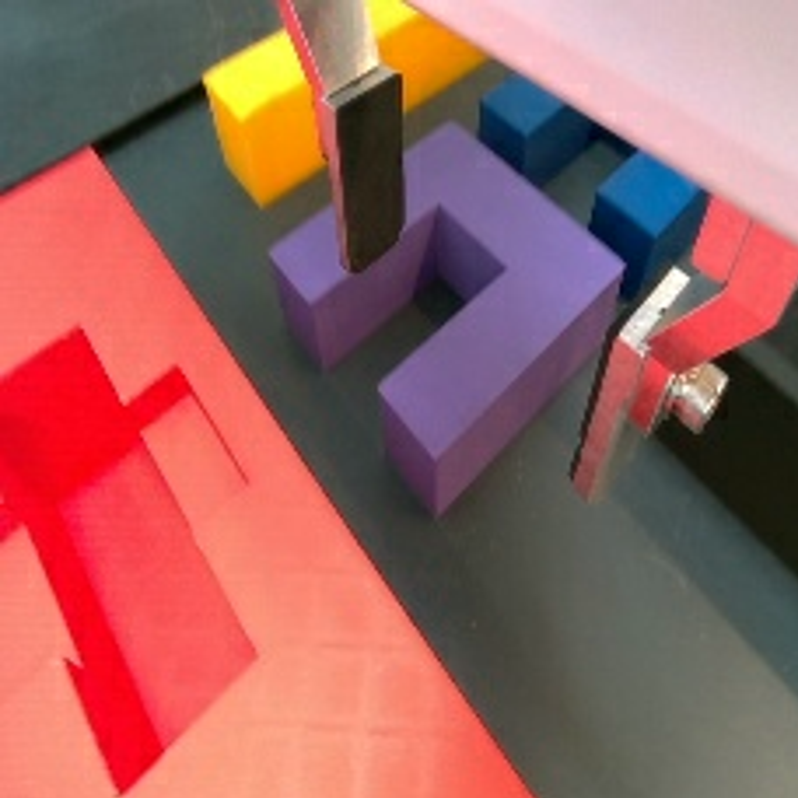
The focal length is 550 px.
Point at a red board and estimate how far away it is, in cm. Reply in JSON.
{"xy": [271, 642], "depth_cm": 12.5}
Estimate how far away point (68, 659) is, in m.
0.126
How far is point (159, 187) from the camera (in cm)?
27.9
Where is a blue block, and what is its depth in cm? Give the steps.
Position in the image: (645, 211)
Endpoints: (603, 183), (677, 257)
Span in pixels = √((677 - 603)² + (257 - 183)²) = 105 px
Actual span ≈ 4.5 cm
Depth = focal length × actual span / span in pixels = 550 × 4.5 / 105 = 23.6 cm
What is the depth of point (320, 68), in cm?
14.1
